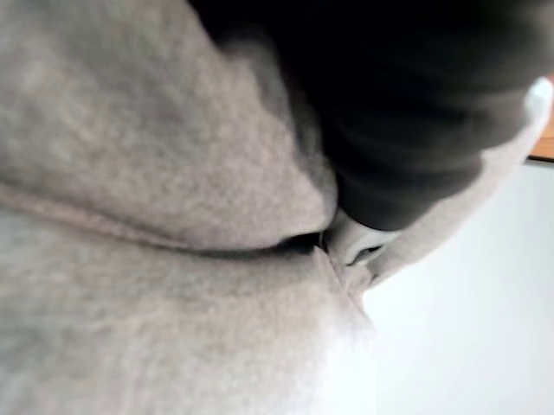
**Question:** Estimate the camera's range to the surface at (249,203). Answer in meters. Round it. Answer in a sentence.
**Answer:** The depth of the surface at (249,203) is 0.07 m.

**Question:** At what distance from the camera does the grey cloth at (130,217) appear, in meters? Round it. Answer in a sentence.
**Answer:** The grey cloth at (130,217) has a depth from the camera of 0.06 m.

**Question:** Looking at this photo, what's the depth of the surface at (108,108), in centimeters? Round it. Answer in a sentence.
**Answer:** The surface at (108,108) appears at a camera distance of 5 cm.

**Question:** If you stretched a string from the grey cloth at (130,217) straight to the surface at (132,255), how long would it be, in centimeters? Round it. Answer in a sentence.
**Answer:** distance from the grey cloth at (130,217) to the surface at (132,255) is roughly 1 cm

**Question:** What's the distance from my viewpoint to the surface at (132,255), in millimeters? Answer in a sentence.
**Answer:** The surface at (132,255) has a depth from the camera of 62 mm.

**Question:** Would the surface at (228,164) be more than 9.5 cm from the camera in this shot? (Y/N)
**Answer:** N.

